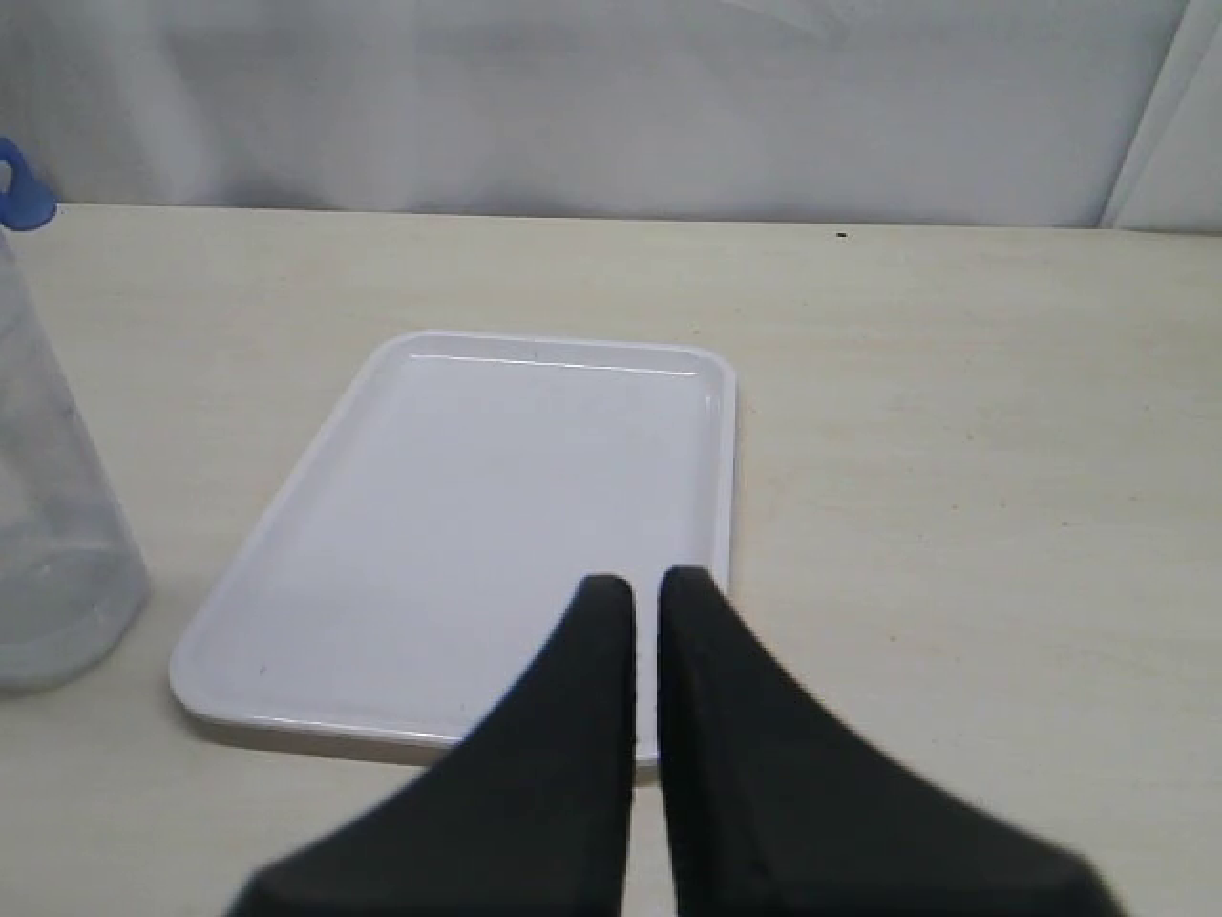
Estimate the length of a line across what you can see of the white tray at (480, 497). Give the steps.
Real size ≈ 20.5 cm
Edges: (253, 529), (730, 565)
Size in the image = √((730 − 253)² + (565 − 529)²) = 478 px
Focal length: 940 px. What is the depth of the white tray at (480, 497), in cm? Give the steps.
Depth = focal length × real size ÷ size in the image = 940 × 20.5 ÷ 478 = 40.3 cm
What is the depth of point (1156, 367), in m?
0.538
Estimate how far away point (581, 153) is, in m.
0.680
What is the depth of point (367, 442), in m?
0.476
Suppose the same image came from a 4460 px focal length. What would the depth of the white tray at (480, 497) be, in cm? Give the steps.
Depth = focal length × real size ÷ size in the image = 4460 × 20.5 ÷ 478 = 191.3 cm
